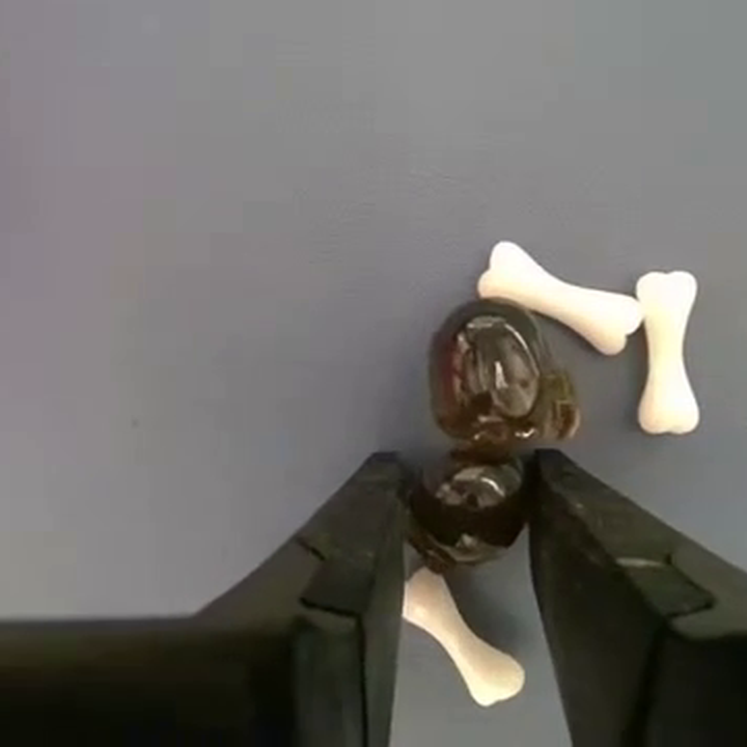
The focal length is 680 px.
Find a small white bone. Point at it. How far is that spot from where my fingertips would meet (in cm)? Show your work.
Where the fingertips would meet: pixel (473, 489), depth ~ 10.9 cm
Small white bone: pixel (600, 312), depth ~ 9.9 cm
Ahead = object depth - fingertip depth = 9.9 - 10.9 = -1.0 cm
Right of the fingertips ~ 1.8 cm
Down from the fingertips ~ -2.8 cm
Distance = sqrt(ahead**2 + right**2 + down**2) = sqrt((-1.0)**2 + 1.8**2 + (-2.8)**2) = 3.5 cm
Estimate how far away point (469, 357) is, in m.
0.092
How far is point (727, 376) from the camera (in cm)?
10.4
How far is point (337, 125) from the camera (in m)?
0.101
